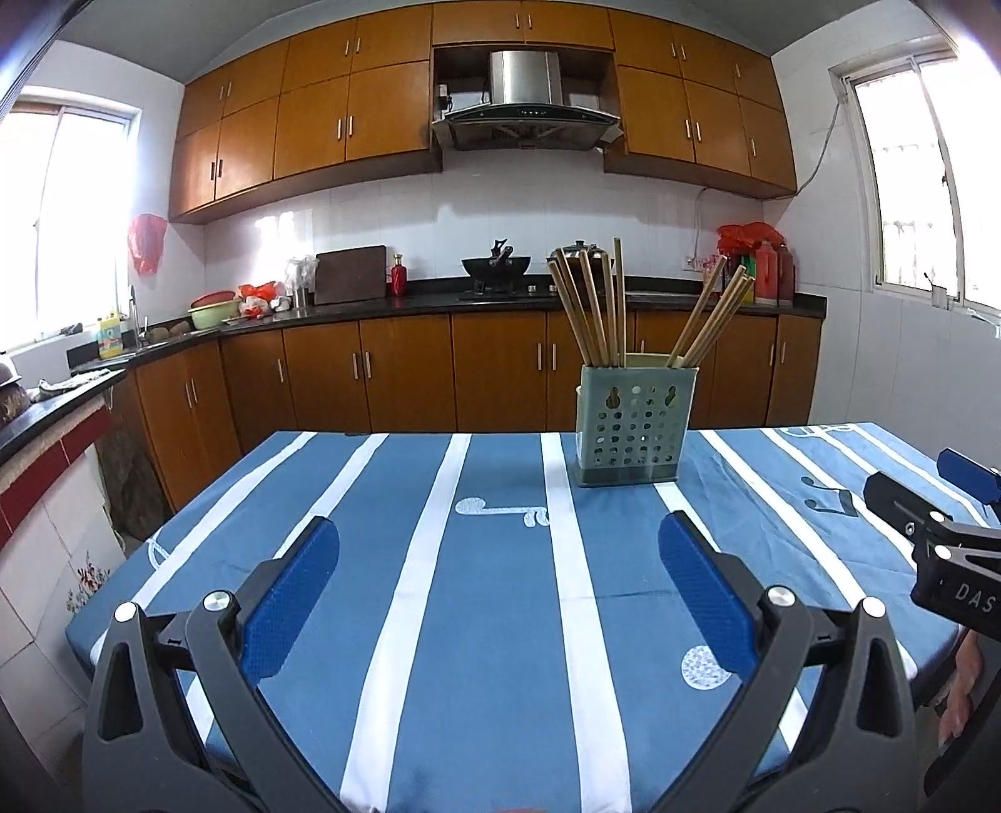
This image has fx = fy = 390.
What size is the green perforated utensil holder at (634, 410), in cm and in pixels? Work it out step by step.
Physical size ≈ 15.3 cm
Edges: (634, 484), (638, 353)
Size in pixels = √((638 - 634)² + (484 - 353)²) = 131 px
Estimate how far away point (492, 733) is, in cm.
16.2
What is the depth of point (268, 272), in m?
1.89
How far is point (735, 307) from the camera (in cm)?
33.1
